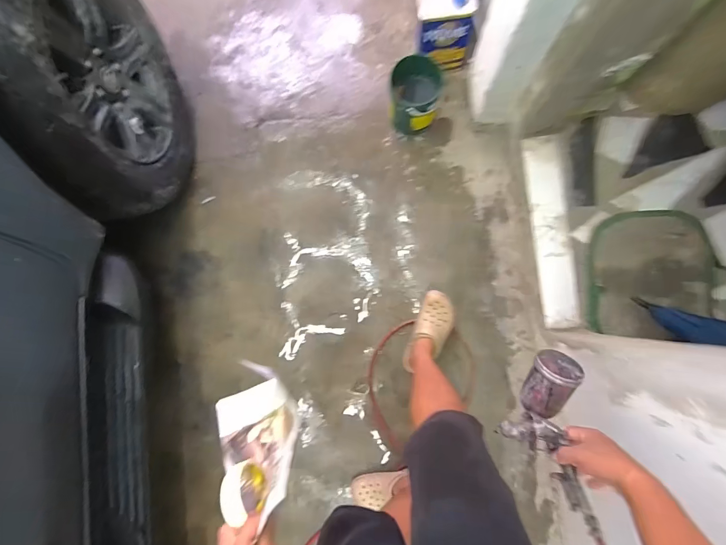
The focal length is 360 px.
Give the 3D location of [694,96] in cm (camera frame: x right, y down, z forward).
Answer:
(92.2, -48.9, 100.5)

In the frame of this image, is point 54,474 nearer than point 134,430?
Yes

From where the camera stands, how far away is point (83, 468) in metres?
0.849

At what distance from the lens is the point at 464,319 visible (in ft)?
4.207

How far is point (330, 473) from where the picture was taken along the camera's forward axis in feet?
4.270

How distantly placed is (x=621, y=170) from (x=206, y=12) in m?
1.714

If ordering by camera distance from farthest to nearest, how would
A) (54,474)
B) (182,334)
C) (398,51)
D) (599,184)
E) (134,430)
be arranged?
(398,51) → (182,334) → (599,184) → (134,430) → (54,474)

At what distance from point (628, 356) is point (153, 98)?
1.550 meters

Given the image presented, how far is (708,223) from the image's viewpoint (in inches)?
44.53

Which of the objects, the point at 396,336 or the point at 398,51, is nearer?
the point at 396,336

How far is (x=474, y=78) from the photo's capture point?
1225 millimetres

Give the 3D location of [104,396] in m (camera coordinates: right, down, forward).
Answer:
(-0.696, 0.334, 0.973)

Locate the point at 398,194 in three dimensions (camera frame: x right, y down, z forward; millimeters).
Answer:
(134, -292, 1356)

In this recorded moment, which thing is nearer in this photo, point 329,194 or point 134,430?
point 134,430

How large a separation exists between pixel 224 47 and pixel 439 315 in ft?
4.486

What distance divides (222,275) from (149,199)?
36.0 cm

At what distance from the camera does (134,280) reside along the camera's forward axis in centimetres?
103.0

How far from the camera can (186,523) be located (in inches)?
50.92

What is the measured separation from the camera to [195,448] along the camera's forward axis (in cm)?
132.5

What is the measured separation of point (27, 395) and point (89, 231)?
379 millimetres

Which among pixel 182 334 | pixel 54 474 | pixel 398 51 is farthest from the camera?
pixel 398 51

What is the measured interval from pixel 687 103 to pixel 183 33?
1.789m

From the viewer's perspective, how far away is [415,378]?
1035 mm
